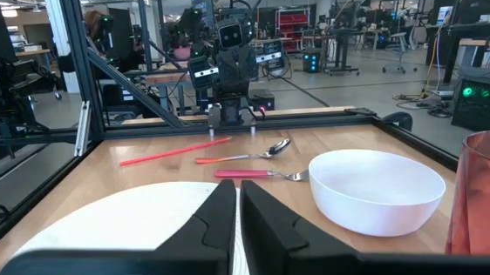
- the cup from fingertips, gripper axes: 7.4 inches right, then 3.0 inches down, then 3.4 inches forward.
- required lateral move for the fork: Right.
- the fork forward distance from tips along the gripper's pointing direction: 14.1 inches.
